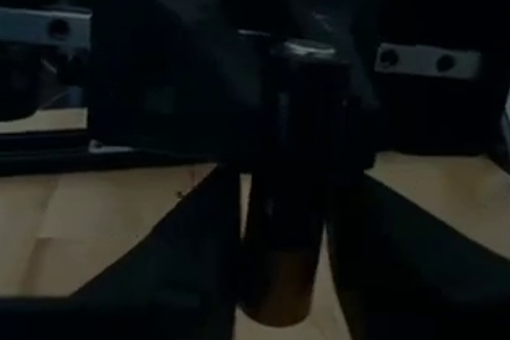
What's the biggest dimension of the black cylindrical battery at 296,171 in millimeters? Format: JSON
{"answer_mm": 49}

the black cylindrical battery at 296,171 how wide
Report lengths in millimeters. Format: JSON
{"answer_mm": 13}

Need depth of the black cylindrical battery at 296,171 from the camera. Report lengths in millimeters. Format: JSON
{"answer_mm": 84}

